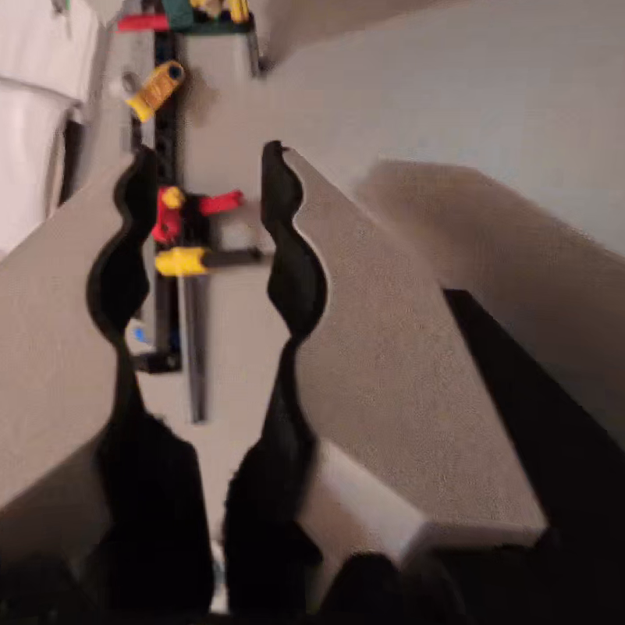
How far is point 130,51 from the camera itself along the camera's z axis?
226 millimetres

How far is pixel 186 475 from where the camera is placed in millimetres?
197

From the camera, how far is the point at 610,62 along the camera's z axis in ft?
0.403

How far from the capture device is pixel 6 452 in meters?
0.069

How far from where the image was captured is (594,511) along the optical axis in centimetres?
7.4

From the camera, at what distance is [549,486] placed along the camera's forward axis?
0.076 m

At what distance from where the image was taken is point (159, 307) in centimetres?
20.1
